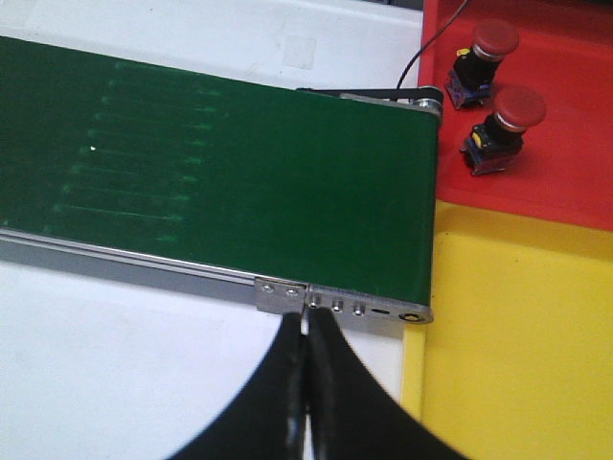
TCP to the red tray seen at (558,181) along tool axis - 30.7 centimeters
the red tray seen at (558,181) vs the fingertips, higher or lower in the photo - higher
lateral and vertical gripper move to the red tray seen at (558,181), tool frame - right 21.9 centimeters / down 4.5 centimeters
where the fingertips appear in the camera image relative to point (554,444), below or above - above
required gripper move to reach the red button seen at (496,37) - right 15.2 centimeters / up 7.3 centimeters / forward 31.8 centimeters
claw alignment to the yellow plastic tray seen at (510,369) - right 14.5 centimeters / down 15.2 centimeters
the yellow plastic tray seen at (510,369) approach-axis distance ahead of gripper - 18.7 centimeters
